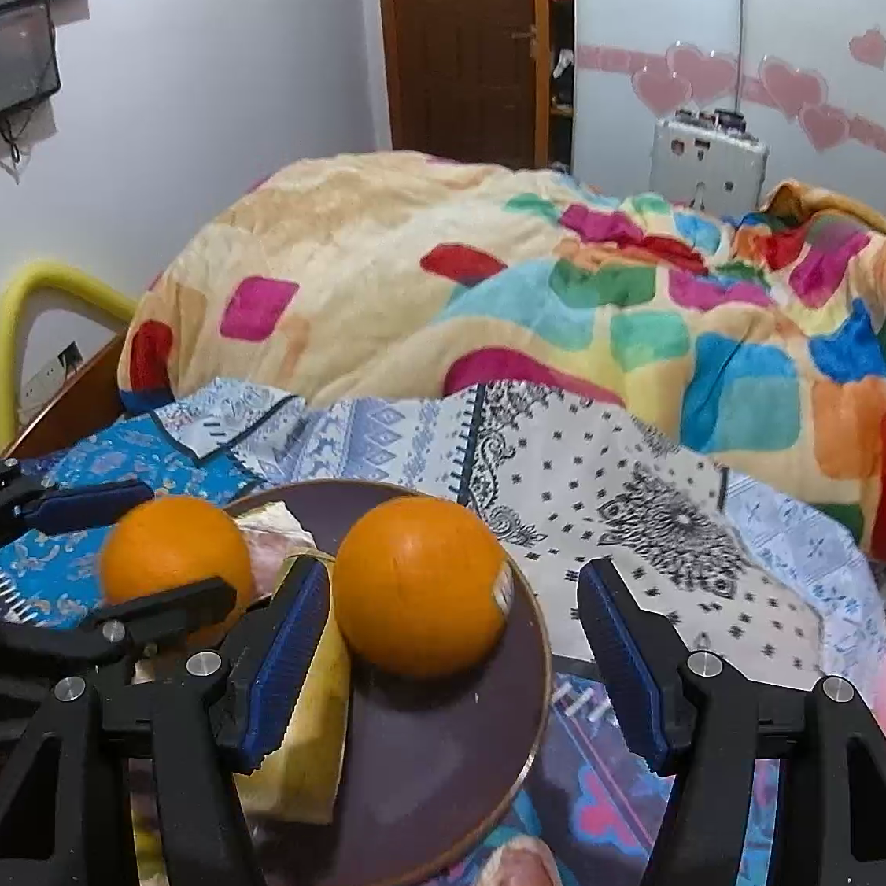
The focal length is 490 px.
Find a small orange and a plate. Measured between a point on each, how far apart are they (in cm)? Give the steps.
Small orange: at (422, 576), depth ≈ 15.7 cm
Plate: at (435, 765), depth ≈ 15.0 cm
Gap in the image plane ≈ 7.3 cm
Depth gap = 15.7 - 15.0 = 0.7 cm
Distance = sqrt(gap in the image plane^2 + depth gap^2) = sqrt(7.3^2 + 0.7^2) = 7.3 cm
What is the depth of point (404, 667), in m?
0.16
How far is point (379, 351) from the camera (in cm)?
43.7
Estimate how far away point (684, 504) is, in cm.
25.5
